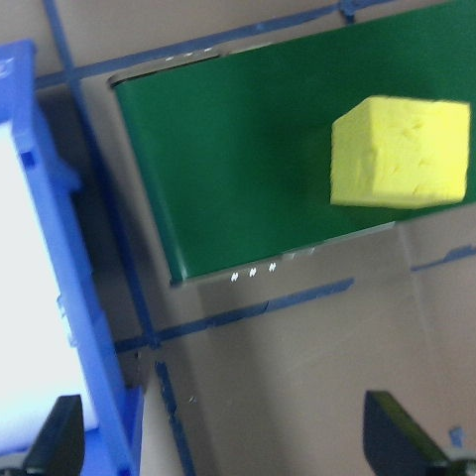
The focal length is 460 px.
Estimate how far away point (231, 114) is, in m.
0.315
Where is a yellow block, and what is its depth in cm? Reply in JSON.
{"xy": [400, 151], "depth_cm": 27.4}
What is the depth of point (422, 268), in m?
0.397
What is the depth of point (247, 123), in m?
0.315
